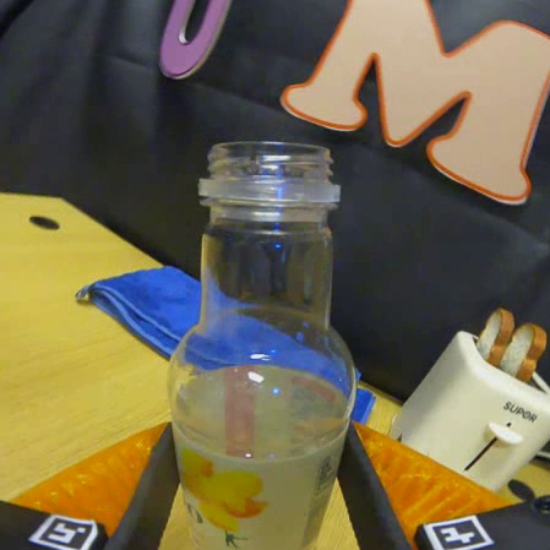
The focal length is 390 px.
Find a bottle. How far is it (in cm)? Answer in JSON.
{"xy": [261, 376], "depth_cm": 8.9}
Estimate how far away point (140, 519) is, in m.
0.070
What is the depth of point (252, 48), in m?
0.508
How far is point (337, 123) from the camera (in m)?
0.479
